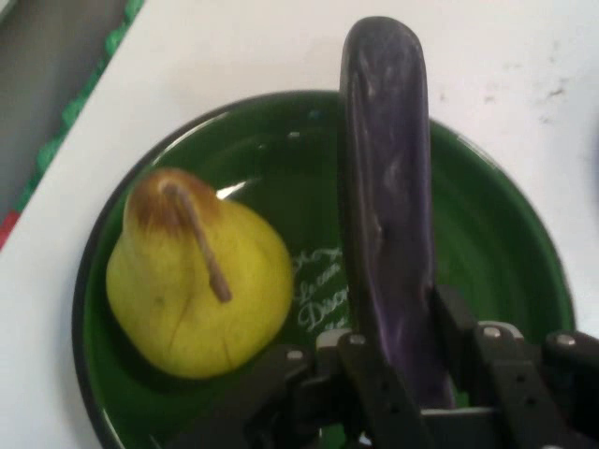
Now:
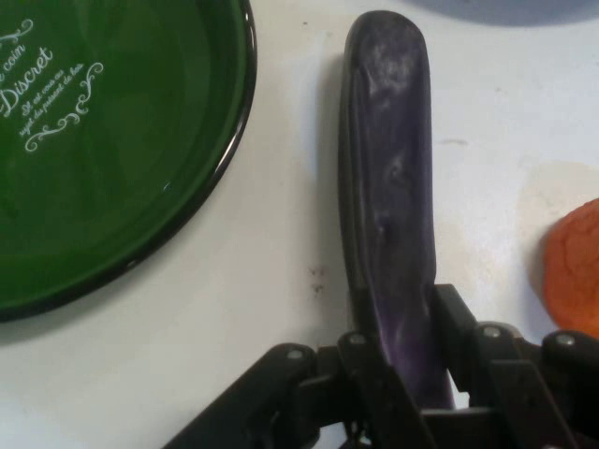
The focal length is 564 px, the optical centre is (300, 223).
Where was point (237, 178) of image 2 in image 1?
out of view
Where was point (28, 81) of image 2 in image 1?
[336, 303]
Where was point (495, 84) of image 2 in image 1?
out of view
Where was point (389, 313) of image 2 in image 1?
moved
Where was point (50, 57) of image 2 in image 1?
hidden
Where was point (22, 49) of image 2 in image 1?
[338, 269]
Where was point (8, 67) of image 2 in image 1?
[322, 282]
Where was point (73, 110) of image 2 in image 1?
hidden
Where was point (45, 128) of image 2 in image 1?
hidden
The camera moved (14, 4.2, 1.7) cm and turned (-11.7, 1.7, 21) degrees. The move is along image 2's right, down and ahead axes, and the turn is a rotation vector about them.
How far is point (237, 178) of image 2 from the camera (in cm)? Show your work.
In image 1: out of view, so can't triangulate
Depth ≈ 25.6 cm
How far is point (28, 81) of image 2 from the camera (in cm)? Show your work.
In image 1: (336, 303)
Lens distortion: small
Corrected for the turn = (336, 303) rotated by (11.7, -1.7, -21) degrees = (325, 175)
Shift in x = 325 - 28 = 297 px
Pixels from centre = 325 - 300 = 25 px
Depth = (focal length × move right - pixels from centre × move ahead) / shift = (564 × 14 - 25 × 1.7) / 297 = (7896 - 42.5) / 297 = 7853.5 / 297 = 26.4 cm
